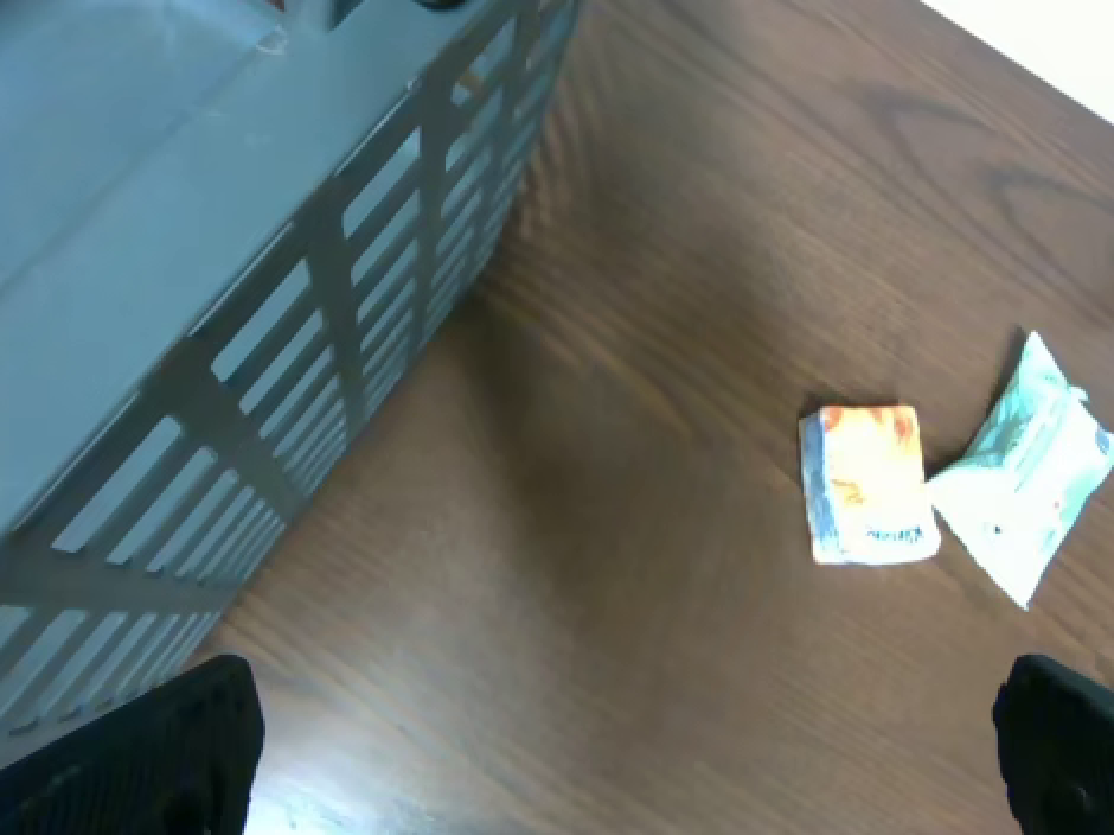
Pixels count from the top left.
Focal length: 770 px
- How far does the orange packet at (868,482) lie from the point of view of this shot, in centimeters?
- around 36.6cm
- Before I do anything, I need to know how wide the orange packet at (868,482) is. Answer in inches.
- around 2.2in
